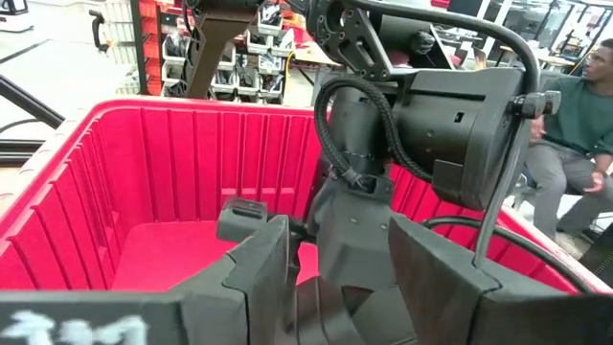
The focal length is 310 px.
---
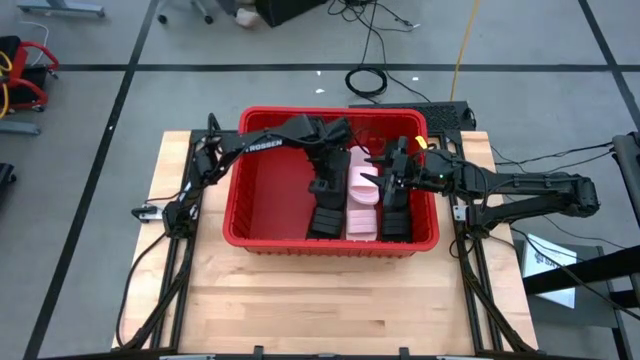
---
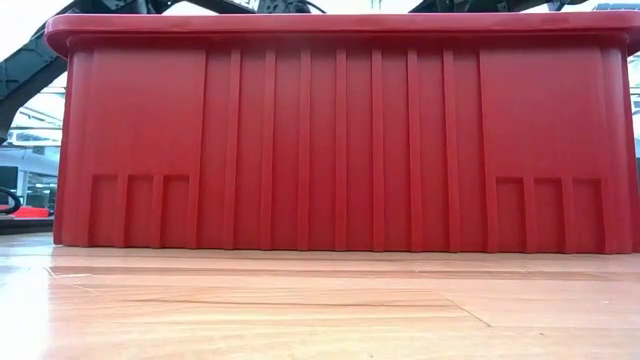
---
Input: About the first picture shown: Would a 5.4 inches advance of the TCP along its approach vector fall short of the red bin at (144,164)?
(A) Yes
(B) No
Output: A
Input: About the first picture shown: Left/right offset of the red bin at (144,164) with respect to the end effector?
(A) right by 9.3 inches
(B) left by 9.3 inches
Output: B
